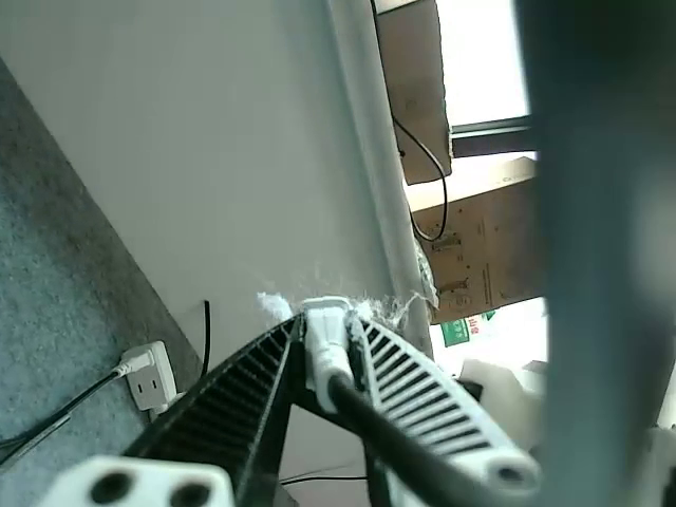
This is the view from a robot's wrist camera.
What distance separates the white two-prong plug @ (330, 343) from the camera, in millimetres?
118 mm

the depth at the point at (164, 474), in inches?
2.8 in

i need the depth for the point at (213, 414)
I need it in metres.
0.090 m

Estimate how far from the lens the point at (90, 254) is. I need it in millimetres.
400 mm

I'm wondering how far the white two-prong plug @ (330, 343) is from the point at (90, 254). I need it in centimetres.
34.9 cm

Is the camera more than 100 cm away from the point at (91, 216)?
no

